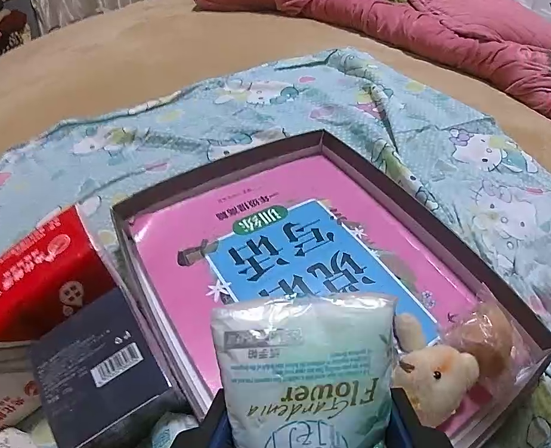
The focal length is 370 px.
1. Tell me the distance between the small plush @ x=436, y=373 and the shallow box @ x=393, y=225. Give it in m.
Around 0.159m, point to point.
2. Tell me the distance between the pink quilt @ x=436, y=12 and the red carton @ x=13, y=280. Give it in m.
Around 0.941m, point to point.
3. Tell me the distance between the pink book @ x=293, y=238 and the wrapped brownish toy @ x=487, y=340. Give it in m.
Around 0.170m, point to point.
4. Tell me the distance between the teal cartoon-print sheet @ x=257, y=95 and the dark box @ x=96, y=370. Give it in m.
Around 0.439m, point to point.
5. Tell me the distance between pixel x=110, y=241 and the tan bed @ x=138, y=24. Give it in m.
Around 0.986m, point to point.
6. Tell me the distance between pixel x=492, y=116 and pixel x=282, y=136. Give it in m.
Around 0.342m, point to point.
